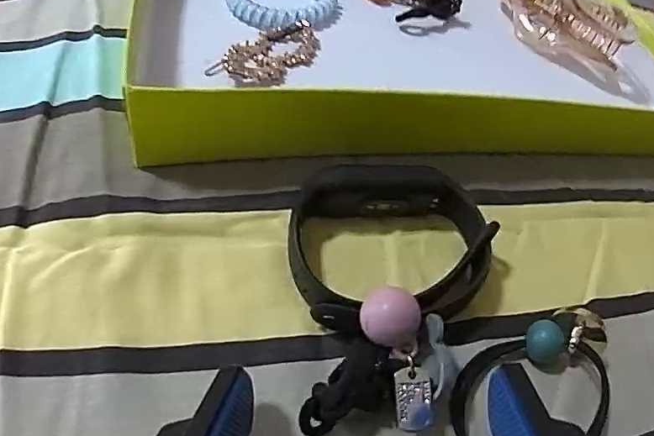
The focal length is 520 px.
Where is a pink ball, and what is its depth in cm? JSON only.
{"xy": [390, 316], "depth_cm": 12.3}
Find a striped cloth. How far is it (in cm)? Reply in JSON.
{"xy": [39, 270], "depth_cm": 13.2}
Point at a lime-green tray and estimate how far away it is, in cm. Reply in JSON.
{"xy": [419, 121], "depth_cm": 17.5}
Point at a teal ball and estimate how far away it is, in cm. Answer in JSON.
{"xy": [545, 338], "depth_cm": 14.6}
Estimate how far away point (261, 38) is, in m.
0.206
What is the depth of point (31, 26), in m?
0.194
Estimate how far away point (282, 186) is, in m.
0.170
